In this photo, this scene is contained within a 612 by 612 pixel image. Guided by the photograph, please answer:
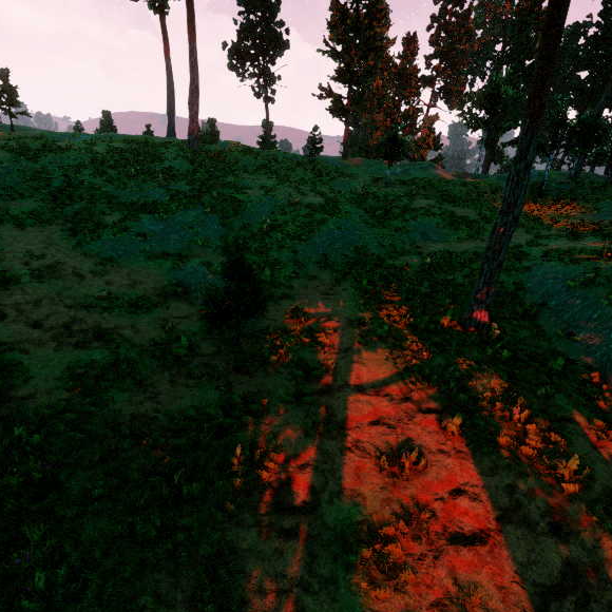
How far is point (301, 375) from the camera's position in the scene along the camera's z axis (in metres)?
9.04

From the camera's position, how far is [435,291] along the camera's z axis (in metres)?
13.6

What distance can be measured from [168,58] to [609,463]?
44712 mm

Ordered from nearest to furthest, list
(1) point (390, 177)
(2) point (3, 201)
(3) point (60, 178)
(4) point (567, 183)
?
(2) point (3, 201) < (3) point (60, 178) < (4) point (567, 183) < (1) point (390, 177)

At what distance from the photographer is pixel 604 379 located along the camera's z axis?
353 inches

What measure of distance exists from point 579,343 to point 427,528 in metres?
8.07

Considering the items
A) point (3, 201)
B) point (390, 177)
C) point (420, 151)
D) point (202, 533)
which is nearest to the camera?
point (202, 533)

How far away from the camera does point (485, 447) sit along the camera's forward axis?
7329 millimetres

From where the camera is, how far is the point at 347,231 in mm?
18294

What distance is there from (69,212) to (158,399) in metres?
14.6

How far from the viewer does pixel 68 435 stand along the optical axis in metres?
6.78

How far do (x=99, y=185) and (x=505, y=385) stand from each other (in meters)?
22.5

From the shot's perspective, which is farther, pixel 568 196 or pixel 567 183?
pixel 567 183

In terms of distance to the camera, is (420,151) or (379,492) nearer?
(379,492)

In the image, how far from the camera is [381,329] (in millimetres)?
11077

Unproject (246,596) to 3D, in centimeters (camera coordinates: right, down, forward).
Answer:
(-83, 410, 483)

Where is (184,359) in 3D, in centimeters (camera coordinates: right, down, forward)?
(-331, 145, 936)

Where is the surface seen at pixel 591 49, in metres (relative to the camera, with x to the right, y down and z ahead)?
(37.58, -33.82, 42.90)

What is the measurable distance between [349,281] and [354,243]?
3.67 meters

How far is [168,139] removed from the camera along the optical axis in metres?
34.5

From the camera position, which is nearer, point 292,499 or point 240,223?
point 292,499

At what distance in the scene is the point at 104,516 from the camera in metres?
5.59

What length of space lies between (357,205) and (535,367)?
49.5 ft
